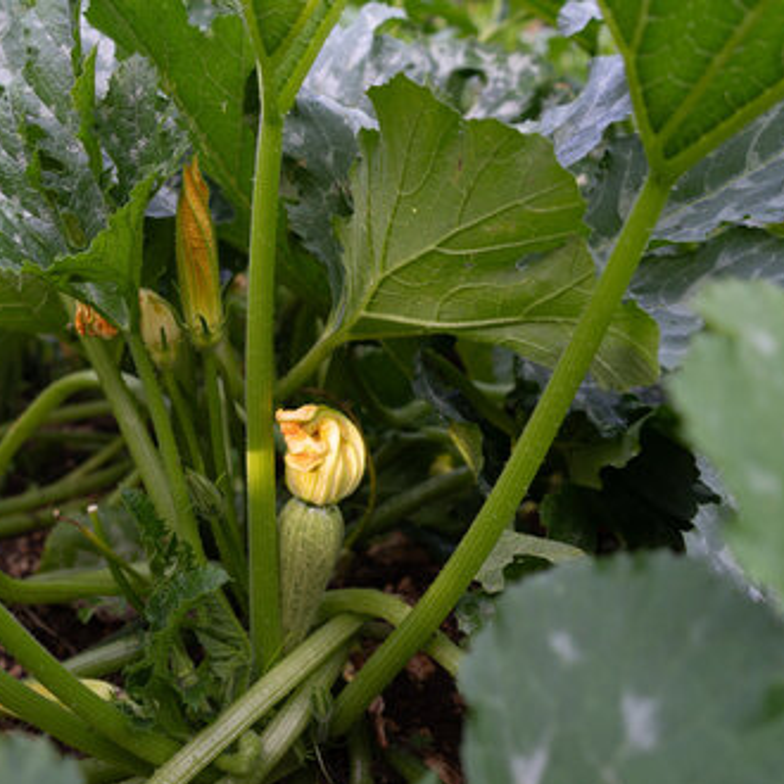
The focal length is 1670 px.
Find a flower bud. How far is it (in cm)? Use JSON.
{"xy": [198, 262], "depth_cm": 102.9}
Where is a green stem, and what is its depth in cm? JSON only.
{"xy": [264, 388], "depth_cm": 97.8}
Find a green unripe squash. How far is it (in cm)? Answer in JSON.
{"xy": [305, 564], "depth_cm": 101.3}
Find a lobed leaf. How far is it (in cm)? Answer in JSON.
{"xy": [471, 241], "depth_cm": 98.7}
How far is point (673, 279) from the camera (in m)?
1.098
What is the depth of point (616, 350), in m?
1.017
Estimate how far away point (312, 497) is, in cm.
102.2
